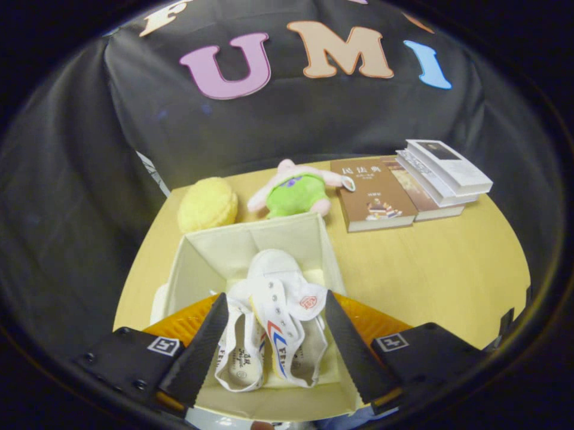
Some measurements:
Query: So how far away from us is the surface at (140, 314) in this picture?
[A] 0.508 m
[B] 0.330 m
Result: [B] 0.330 m
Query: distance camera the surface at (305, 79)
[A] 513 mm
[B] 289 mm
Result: [A] 513 mm
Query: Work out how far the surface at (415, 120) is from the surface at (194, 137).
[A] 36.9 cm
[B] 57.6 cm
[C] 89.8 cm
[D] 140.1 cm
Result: [C] 89.8 cm
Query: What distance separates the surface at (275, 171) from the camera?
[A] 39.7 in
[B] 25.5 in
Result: [B] 25.5 in
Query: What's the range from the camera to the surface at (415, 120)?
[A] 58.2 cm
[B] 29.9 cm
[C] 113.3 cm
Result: [A] 58.2 cm
